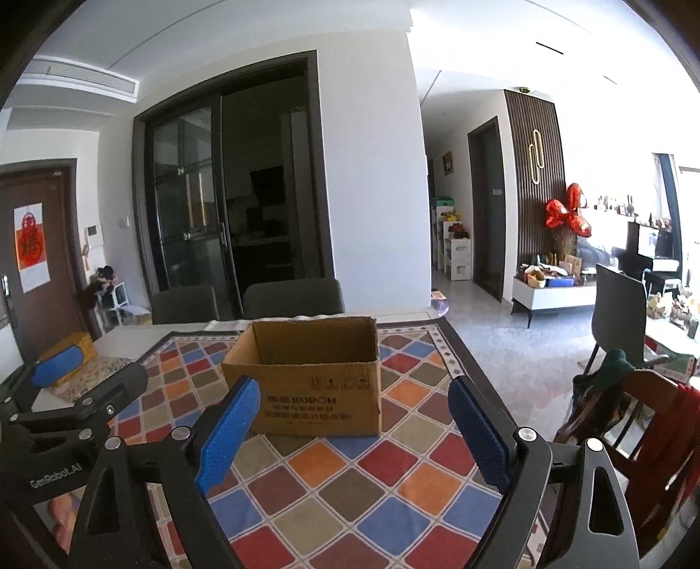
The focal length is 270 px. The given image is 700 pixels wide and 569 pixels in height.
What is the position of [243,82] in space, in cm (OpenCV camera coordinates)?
(-77.0, -153.4, 130.2)

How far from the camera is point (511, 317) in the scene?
7.833 ft

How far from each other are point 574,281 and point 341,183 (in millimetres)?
2308

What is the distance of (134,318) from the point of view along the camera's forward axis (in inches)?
63.55

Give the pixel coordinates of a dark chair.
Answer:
[621, 307]

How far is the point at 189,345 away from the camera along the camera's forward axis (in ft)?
2.45

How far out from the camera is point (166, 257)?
1.75 metres

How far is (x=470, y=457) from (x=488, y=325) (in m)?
2.23

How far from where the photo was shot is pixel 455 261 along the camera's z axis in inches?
140.30

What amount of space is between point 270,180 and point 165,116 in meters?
1.11

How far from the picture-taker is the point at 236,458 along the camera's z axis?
34.9 cm

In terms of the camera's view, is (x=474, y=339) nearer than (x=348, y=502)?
No

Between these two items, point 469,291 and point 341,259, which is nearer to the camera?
point 341,259

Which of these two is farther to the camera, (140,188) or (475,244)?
(475,244)

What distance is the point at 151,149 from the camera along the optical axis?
4.660 feet

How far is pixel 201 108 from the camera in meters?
1.35

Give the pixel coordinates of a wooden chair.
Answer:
[648,429]

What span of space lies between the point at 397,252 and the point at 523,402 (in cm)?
119.9

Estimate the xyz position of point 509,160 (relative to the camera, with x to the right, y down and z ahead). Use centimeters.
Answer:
(151.9, -138.7, 206.3)
